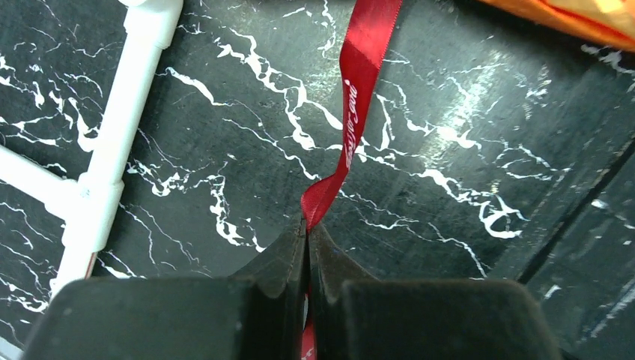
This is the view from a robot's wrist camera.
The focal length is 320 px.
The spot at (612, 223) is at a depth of 24.2 centimetres.
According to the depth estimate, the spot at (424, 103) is 24.4 centimetres from the camera.
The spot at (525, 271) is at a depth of 25.8 centimetres.
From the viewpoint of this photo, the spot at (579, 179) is 24.0 centimetres away.
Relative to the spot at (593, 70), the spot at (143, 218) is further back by 7.3 centimetres.
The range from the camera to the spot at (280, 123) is 26.3 centimetres.
